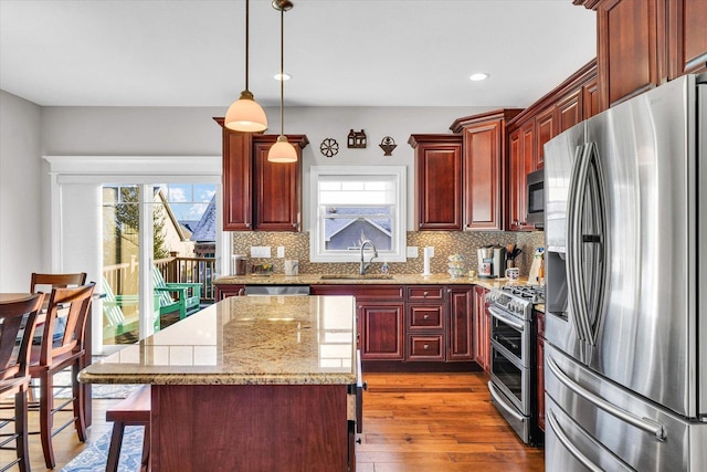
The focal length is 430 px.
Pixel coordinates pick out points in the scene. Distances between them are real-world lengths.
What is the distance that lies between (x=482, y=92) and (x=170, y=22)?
112 inches

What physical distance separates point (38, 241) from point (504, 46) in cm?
497

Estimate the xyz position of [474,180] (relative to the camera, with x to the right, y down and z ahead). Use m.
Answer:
(1.19, -0.54, 4.26)

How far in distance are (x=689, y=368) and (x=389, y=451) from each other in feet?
6.13

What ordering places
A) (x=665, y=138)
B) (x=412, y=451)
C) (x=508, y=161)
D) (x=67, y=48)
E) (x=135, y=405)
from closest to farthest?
(x=665, y=138) < (x=135, y=405) < (x=412, y=451) < (x=67, y=48) < (x=508, y=161)

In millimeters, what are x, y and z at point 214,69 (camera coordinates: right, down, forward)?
(-1168, -1405, 3641)

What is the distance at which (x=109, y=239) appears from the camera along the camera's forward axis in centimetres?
478

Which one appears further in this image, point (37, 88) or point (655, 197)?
point (37, 88)

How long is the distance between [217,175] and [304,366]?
377 cm

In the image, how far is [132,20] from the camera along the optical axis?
2822 millimetres

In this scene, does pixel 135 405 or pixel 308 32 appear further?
pixel 308 32

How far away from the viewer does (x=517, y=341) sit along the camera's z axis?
2904 millimetres

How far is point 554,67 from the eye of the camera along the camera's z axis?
11.9 ft

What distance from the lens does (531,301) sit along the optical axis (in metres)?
2.74

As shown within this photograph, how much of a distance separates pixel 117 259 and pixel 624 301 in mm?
4856

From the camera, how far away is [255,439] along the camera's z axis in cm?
132

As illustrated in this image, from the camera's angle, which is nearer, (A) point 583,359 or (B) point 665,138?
(B) point 665,138

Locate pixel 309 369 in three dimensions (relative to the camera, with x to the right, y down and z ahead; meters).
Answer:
(-0.13, 0.40, 1.28)

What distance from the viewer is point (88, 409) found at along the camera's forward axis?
116 inches

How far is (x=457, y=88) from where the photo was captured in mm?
4137

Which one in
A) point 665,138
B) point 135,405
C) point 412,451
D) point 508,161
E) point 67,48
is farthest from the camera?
point 508,161

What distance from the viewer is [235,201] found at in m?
4.36

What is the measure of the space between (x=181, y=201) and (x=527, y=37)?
3705 mm
